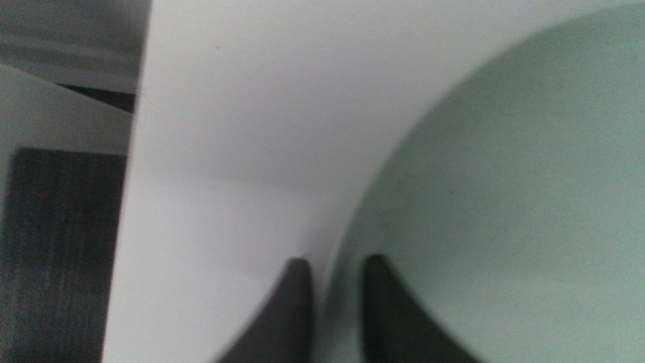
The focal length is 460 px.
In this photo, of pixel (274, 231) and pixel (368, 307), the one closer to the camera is pixel (368, 307).
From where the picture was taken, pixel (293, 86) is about 0.13 m away.
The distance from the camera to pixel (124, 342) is 0.12 m.
